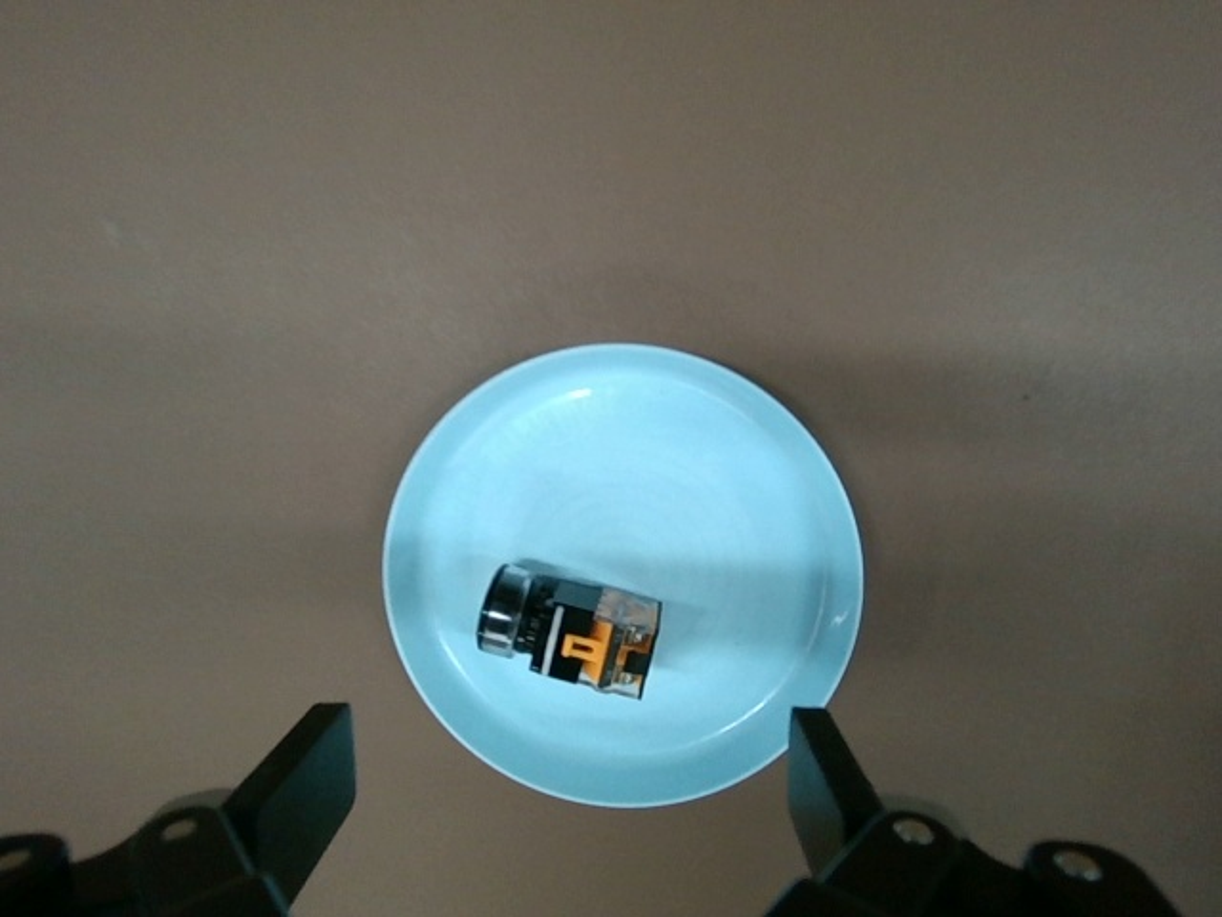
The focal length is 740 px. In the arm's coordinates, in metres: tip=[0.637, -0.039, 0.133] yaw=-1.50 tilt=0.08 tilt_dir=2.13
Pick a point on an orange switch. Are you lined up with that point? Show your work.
Orange switch: pixel (575, 644)
Where the gripper would land: (615, 578)
Gap right in the picture ≈ -0.012 m
Gap up in the picture ≈ -0.016 m
Picture right, in the arm's axes = (cos(yaw), sin(yaw)) = (cos(-1.50), sin(-1.50)) = (0.071, -0.997)
Picture up, in the arm's axes = (-sin(yaw), cos(yaw)) = (0.997, 0.071)
Move = gap right * picture right + gap up * picture up = -0.012 * (0.071, -0.997) + (-0.016) * (0.997, 0.071) = (-0.017, 0.011) m
Goal = tip + move = (0.637, -0.039) + (-0.017, 0.011) = (0.620, -0.028) m
Distance to move = sqrt((-0.017)^2 + 0.011^2) = 0.02025 m
Lined up (within 0.02 m)? 0.02025 >= 0.02, so no
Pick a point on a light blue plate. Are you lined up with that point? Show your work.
Light blue plate: pixel (621, 575)
Where the gripper would land: (615, 578)
Gap right in the picture ≈ 0.003 m
Gap up in the picture ≈ 0.001 m
Picture right, in the arm's axes = (cos(yaw), sin(yaw)) = (cos(-1.50), sin(-1.50)) = (0.071, -0.997)
Picture up, in the arm's axes = (-sin(yaw), cos(yaw)) = (0.997, 0.071)
Move = gap right * picture right + gap up * picture up = 0.003 * (0.071, -0.997) + 0.001 * (0.997, 0.071) = (0.001, -0.003) m
Goal = tip + move = (0.637, -0.039) + (0.001, -0.003) = (0.638, -0.042) m
Distance to move = sqrt(0.001^2 + (-0.003)^2) = 0.003 m
Lined up (within 0.02 m)? 0.003 < 0.02, so yes
